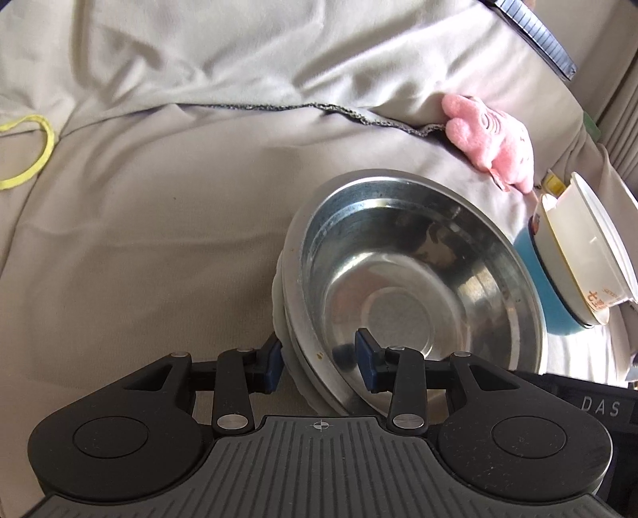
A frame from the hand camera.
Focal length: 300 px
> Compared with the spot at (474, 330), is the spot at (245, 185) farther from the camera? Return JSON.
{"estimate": true}
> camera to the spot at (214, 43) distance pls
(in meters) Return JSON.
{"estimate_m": 0.277}
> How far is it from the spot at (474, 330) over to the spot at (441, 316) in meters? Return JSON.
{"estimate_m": 0.027}
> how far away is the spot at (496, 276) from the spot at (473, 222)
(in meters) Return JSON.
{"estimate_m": 0.041}
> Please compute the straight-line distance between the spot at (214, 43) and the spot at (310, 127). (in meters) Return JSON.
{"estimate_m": 0.168}
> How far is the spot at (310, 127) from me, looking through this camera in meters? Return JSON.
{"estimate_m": 0.330}
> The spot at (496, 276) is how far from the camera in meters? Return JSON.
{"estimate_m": 0.180}
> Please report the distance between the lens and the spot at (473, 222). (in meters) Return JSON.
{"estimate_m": 0.185}
